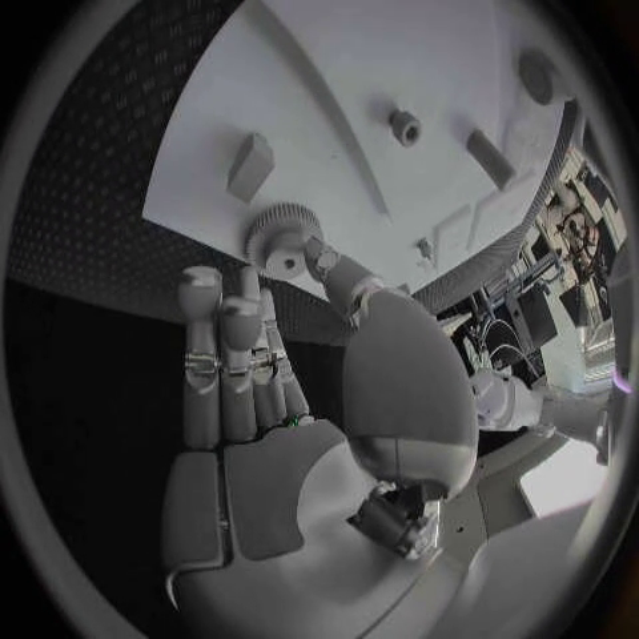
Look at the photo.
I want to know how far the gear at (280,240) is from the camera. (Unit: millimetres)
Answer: roughly 117 millimetres
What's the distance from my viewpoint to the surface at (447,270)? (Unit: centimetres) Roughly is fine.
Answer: roughly 29 centimetres
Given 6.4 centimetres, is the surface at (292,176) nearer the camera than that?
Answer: no
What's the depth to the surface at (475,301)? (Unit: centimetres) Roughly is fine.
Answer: roughly 115 centimetres
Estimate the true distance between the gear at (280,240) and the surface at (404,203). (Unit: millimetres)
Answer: roughly 98 millimetres
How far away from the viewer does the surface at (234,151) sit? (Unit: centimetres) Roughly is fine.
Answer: roughly 7 centimetres
